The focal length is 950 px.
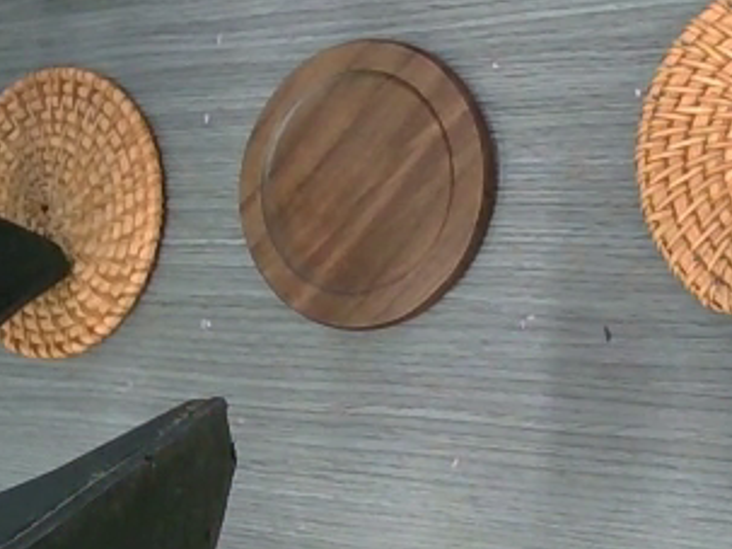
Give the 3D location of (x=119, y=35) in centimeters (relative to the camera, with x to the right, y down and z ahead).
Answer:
(-8.7, -8.6, 36.3)

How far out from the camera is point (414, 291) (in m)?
0.285

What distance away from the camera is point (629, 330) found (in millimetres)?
256

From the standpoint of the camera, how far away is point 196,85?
13.50 inches

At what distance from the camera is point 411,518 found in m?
0.288

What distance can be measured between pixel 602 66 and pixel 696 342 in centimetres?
8.2

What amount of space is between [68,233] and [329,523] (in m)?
0.146

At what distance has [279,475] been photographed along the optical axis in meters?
0.315

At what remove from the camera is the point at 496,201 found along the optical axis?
0.280 m

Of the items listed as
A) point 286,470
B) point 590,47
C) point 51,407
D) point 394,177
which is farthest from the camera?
point 51,407

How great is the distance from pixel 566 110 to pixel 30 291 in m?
0.191

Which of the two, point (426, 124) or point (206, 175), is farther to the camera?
point (206, 175)

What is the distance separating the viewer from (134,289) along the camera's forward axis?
0.345 m

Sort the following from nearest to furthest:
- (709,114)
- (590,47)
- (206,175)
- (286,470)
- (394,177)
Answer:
1. (709,114)
2. (590,47)
3. (394,177)
4. (286,470)
5. (206,175)

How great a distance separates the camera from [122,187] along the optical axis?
1.150 feet

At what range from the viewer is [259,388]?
0.321 m

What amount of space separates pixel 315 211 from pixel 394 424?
71mm

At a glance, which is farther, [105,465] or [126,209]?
[126,209]

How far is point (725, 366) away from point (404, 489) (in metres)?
0.105

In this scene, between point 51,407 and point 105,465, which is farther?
point 51,407

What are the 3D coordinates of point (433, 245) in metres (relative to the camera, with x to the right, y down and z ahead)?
(0.021, -0.008, 0.283)

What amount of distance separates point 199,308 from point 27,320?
0.249ft

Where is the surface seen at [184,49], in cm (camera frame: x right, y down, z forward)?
(-6.2, -7.8, 34.7)
